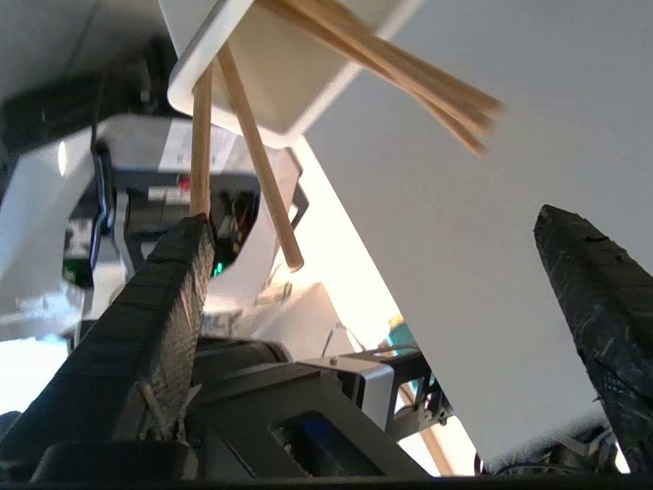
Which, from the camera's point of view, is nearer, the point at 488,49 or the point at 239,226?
the point at 488,49

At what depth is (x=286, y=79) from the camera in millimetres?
228

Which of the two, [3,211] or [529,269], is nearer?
[529,269]

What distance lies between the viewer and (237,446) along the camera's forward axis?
1.363 feet

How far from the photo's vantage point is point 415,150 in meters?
0.258

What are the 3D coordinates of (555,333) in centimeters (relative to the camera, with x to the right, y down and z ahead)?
(10.6, 4.1, 20.2)

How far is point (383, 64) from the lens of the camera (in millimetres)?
196

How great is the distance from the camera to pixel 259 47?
22.5 cm

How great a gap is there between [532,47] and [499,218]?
0.283ft

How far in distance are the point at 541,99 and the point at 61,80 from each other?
0.747 meters

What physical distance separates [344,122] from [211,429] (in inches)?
12.68

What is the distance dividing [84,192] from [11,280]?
226 millimetres

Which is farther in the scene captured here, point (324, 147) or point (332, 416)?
point (332, 416)

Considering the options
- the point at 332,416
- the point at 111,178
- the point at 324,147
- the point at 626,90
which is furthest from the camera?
the point at 111,178

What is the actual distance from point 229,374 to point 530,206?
1.405 feet

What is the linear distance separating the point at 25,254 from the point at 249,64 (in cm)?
65.4

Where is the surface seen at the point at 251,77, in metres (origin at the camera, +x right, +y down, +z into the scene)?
(-0.040, -0.088, 0.233)

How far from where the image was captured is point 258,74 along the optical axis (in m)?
0.231

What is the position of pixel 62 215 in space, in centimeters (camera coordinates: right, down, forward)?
(-40.2, -4.5, 67.0)

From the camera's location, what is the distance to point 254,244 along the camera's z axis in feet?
2.949

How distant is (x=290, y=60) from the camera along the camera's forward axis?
0.731 ft

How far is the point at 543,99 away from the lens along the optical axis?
211 mm

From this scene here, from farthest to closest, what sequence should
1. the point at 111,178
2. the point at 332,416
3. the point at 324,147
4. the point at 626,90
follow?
the point at 111,178, the point at 332,416, the point at 324,147, the point at 626,90
